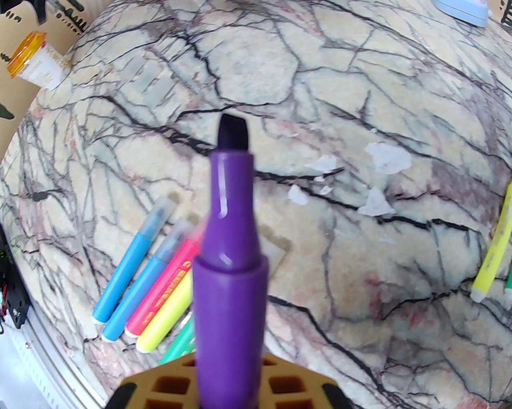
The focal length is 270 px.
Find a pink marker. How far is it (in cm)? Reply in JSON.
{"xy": [160, 293], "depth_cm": 18.5}
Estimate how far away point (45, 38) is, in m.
0.28
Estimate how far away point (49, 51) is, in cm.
30.3
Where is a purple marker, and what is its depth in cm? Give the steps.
Location: (229, 255)
Endpoints: (193, 261), (267, 261)
Apparent size = 267 - 193 = 74 px
Real size ≈ 1.3 cm
Depth = focal length × real size / apparent size = 270 × 1.3 / 74 = 4.7 cm
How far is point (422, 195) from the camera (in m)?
0.15
